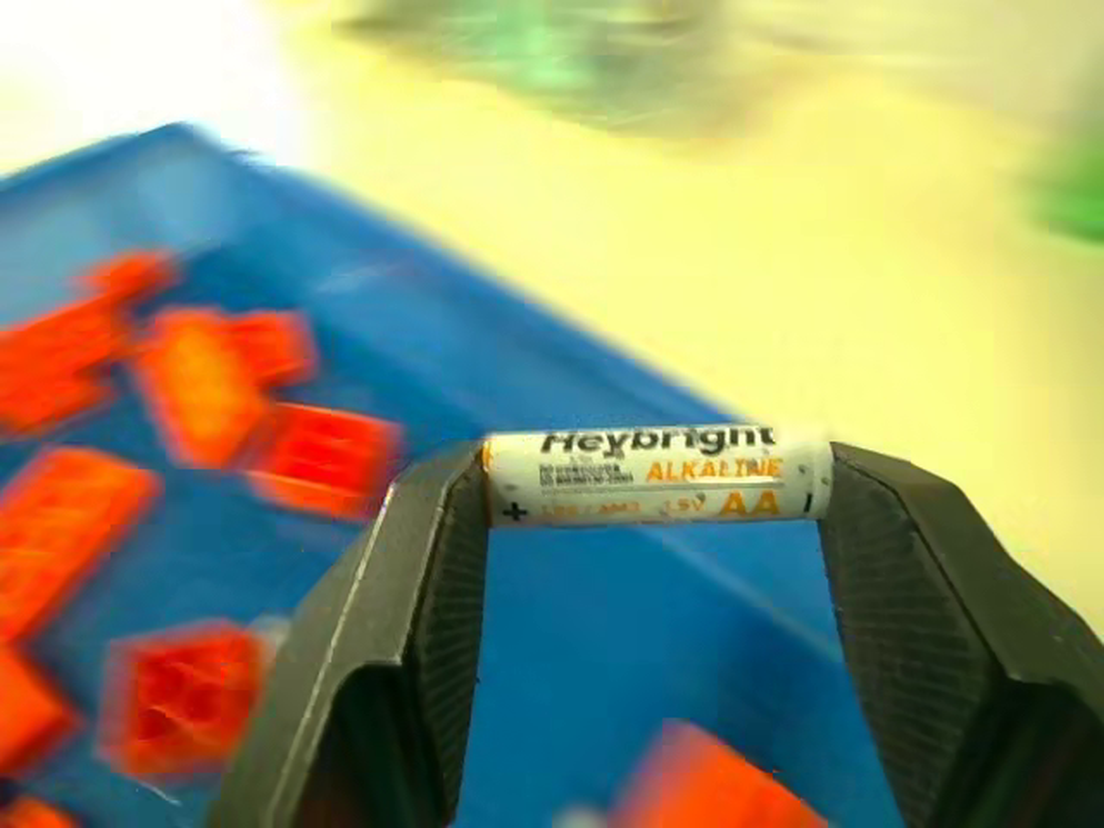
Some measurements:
If you measured straight from the battery seen at (677, 473) to the orange brick seen at (200, 392) with a ruler, what would you get?
1: 7.4 inches
2: 14.7 inches
1: 7.4 inches
Does the battery have a width larger than 0.9 inches?
1: Yes
2: No
2: No
What is the true length of the battery, not its size in pixels?
1: 0.9 inches
2: 1.8 inches
2: 1.8 inches
How much jaw opening does the orange brick seen at (200, 392) require?
1: 1.3 inches
2: 0.7 inches
1: 1.3 inches
